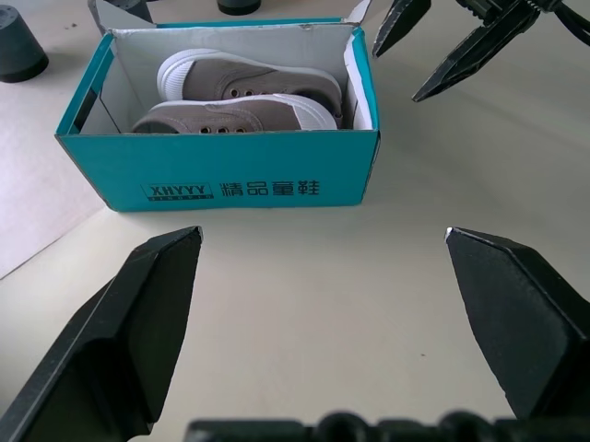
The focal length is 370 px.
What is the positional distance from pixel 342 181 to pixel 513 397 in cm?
22.0

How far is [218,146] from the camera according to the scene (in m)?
0.25

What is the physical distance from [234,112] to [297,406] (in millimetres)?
211

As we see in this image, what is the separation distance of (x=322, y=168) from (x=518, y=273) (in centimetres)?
20.5

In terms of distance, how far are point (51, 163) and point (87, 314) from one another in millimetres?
357

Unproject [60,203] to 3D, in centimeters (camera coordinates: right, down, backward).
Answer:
(-21.0, -1.8, -32.0)

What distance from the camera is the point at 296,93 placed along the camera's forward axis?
298 millimetres

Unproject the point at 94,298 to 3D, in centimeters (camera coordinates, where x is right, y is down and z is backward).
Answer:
(-3.7, 1.4, -6.7)

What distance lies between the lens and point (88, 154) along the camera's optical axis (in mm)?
253

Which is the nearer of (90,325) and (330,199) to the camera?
(90,325)

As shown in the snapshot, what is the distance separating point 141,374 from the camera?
0.212ft

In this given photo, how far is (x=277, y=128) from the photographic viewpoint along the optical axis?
282 millimetres

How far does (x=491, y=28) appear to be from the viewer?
227 millimetres

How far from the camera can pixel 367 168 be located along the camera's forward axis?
269 millimetres

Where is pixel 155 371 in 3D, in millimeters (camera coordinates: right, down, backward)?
(-27, 29, -70)

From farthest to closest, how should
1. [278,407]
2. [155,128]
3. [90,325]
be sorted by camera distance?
[155,128] > [278,407] > [90,325]

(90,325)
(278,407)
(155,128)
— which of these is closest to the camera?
(90,325)

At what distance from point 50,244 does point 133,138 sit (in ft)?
0.43

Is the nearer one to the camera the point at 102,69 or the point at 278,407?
the point at 278,407

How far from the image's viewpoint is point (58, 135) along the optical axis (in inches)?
9.49

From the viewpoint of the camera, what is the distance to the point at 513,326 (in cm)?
7.3

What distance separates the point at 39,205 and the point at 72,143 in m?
0.11

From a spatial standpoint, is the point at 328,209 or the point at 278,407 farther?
the point at 328,209
